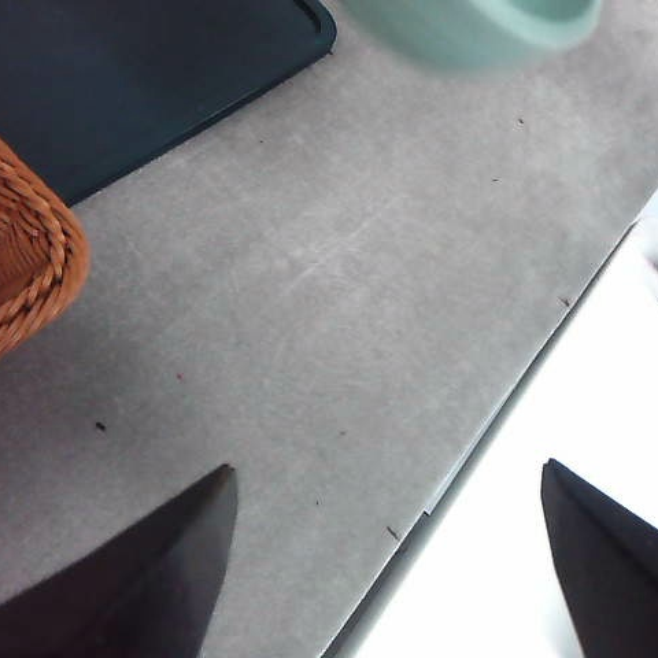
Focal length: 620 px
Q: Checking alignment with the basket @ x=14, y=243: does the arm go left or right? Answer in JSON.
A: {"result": "left"}
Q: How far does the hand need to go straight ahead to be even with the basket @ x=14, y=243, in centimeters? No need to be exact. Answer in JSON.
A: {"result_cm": 16}
